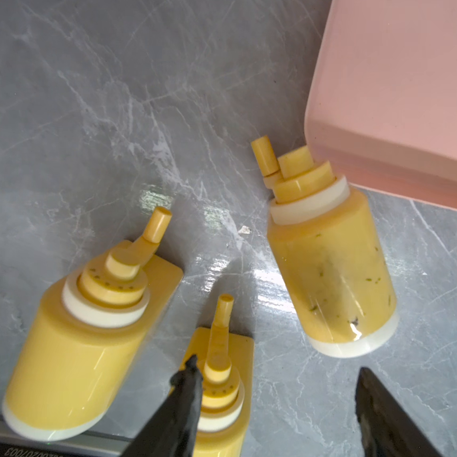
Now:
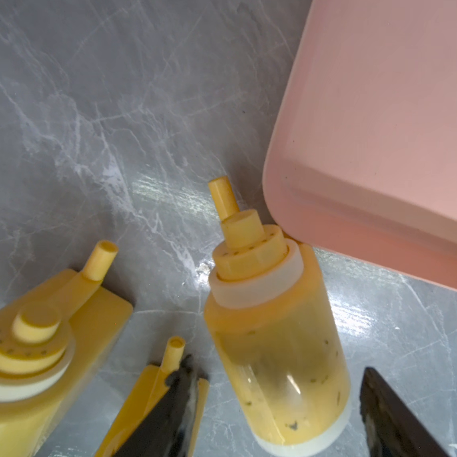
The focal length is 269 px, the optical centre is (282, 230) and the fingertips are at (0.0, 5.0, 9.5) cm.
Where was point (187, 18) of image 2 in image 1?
[222, 2]
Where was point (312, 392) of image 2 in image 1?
[368, 290]
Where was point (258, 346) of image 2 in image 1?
[323, 247]
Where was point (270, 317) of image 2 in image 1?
[330, 224]
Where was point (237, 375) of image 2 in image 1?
[300, 284]
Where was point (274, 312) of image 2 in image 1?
[333, 219]
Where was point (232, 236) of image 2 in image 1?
[290, 163]
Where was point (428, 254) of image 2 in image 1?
[449, 195]
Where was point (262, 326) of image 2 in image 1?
[325, 231]
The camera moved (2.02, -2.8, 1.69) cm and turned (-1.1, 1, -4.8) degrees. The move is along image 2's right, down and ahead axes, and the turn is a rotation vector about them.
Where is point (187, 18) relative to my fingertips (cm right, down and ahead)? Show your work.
Same point in image 1: (222, 2)
Lens distortion: small
With the camera's turn undone = (222, 2) rotated by (1.1, -1, 4.8) degrees = (236, -12)
Disparity in x = 236 - 187 = 49 px
Pixels from centre = 236 - 282 = -46 px
Depth = (focal length × move right - pixels from centre × move ahead) / disparity = (269 × 2.02 - (-46) × 1.69) / 49 = (543.38 - (-77.74)) / 49 = 621.12 / 49 = 12.7 cm
Right of the camera ≈ -4.5 cm
Down from the camera ≈ -9.4 cm
From the fingertips = (right, down, depth) - fingertips = (-4.5, -9.4, 12.7) - (0.0, 5.0, 9.5) = (-4.5, -14.4, 3.2) cm
Would closing now pinch that exact spot? no
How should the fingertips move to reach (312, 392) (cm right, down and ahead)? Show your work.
Same point in image 1: (368, 290)
Lens distortion: small
With the camera's turn undone = (368, 290) rotated by (1.1, -1, 4.8) degrees = (357, 291)
Disparity in y = 291 - 392 = -101 px
Pixels from centre = 291 - 230 = 61 px
Depth = (focal length × move down - pixels from centre × move ahead) / disparity = (269 × (-2.8) - 61 × 1.69) / (-101) = (-753.2 - 103.09) / (-101) = -856.29 / (-101) = 8.5 cm
Right of the camera ≈ 1.0 cm
Down from the camera ≈ 4.8 cm
From the fingertips = (right, down, depth) - fingertips = (1.0, 4.8, 8.5) - (0.0, 5.0, 9.5) = (1.0, -0.2, -1.0) cm
Would closing now pinch that exact spot? yes
